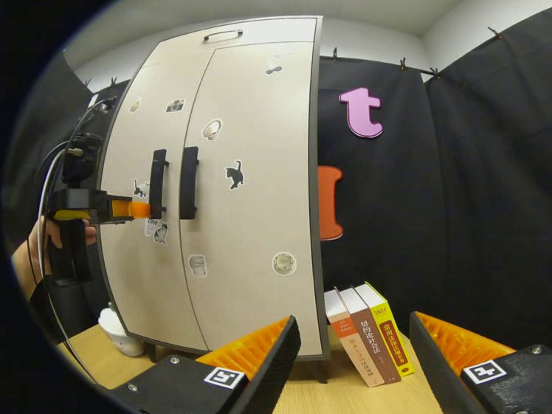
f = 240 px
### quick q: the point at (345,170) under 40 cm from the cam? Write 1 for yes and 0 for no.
0

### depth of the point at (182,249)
43.2 cm.

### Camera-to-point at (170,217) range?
43.7 cm.

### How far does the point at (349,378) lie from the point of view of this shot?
41.2 cm.

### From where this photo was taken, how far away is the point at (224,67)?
45.5 cm.

